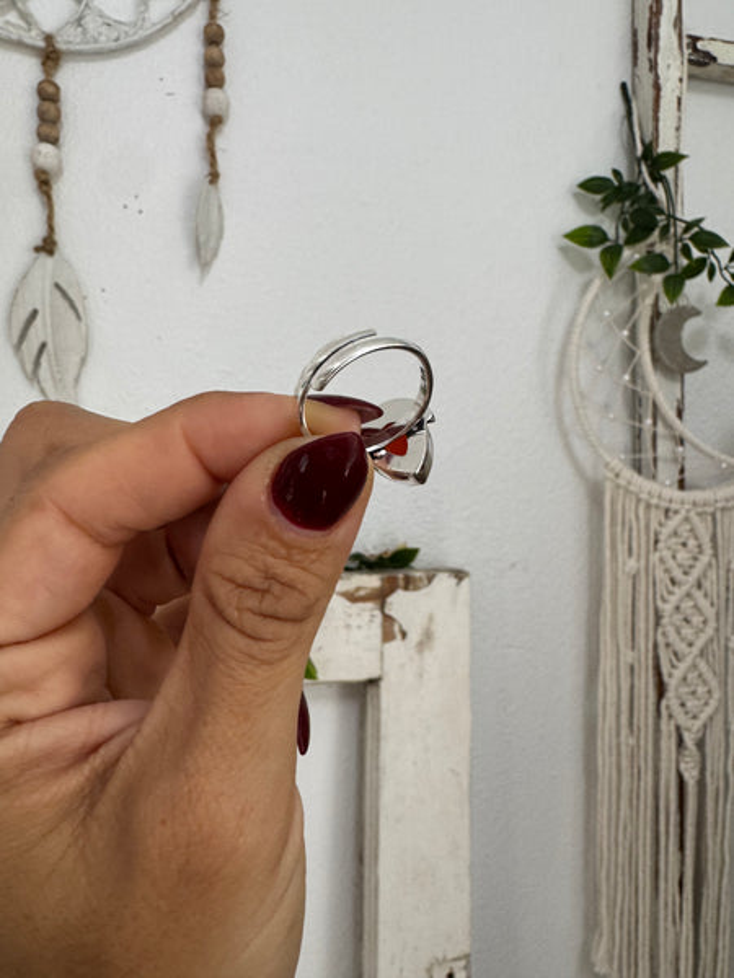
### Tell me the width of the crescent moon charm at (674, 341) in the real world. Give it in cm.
3.6 cm

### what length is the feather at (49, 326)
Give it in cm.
8.6 cm

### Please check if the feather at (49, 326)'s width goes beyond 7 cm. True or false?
false

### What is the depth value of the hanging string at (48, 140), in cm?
72.3 cm

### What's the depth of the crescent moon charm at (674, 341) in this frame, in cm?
82.2 cm

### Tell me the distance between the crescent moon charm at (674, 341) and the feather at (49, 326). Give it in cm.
39.6 cm

